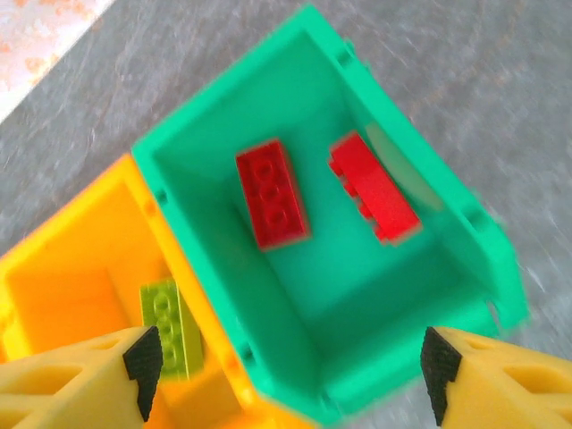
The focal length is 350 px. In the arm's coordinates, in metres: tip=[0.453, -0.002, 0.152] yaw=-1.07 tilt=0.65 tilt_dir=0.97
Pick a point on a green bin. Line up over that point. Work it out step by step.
Green bin: pixel (357, 286)
Where the gripper would land: (358, 291)
Error right in the image ≈ -0.001 m
Error up in the image ≈ 0.003 m
Image right, in the arm's axes = (cos(yaw), sin(yaw)) = (cos(-1.07), sin(-1.07)) = (0.480, -0.877)
Image up, in the arm's axes = (-sin(yaw), cos(yaw)) = (0.877, 0.480)
Move = error right × image right + error up × image up = -0.001 × (0.480, -0.877) + 0.003 × (0.877, 0.480) = (0.002, 0.002) m
Goal = tip + move = (0.453, -0.002) + (0.002, 0.002) = (0.455, 0.000) m
Length of the move = √(0.002² + 0.002²) = 0.003 m
Lined up already (within 0.02 m)? 0.003 < 0.02, so yes
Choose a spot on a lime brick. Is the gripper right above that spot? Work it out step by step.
Lime brick: pixel (170, 326)
Where the gripper would land: (358, 291)
Error right in the image ≈ -0.122 m
Error up in the image ≈ -0.025 m
Image right, in the arm's axes = (cos(yaw), sin(yaw)) = (cos(-1.07), sin(-1.07)) = (0.480, -0.877)
Image up, in the arm's axes = (-sin(yaw), cos(yaw)) = (0.877, 0.480)
Move = error right × image right + error up × image up = -0.122 × (0.480, -0.877) + (-0.025) × (0.877, 0.480) = (-0.080, 0.095) m
Goal = tip + move = (0.453, -0.002) + (-0.080, 0.095) = (0.373, 0.093) m
Length of the move = √((-0.080)² + 0.095²) = 0.124 m
Lined up (within 0.02 m)? 0.124 ≥ 0.02, so no
